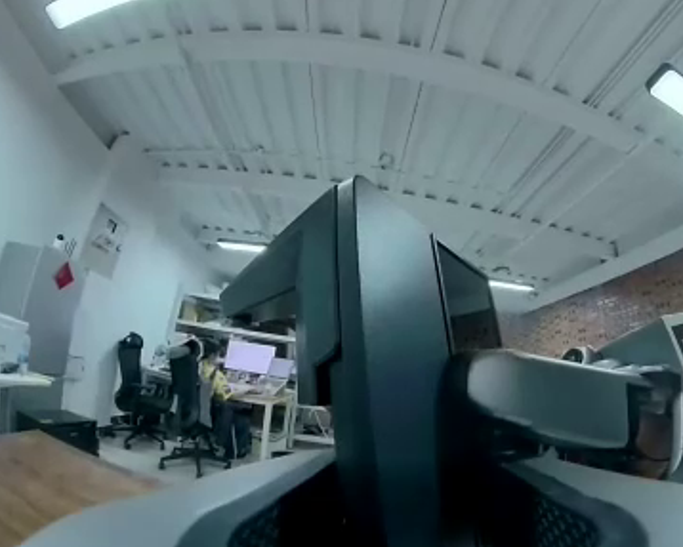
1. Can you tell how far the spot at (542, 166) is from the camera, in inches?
76.2
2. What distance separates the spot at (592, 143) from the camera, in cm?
154.1
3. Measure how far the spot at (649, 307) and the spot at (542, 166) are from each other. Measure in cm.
190.6
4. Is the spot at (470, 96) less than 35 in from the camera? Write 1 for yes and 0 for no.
0
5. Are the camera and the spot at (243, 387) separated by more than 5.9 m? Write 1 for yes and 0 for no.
0
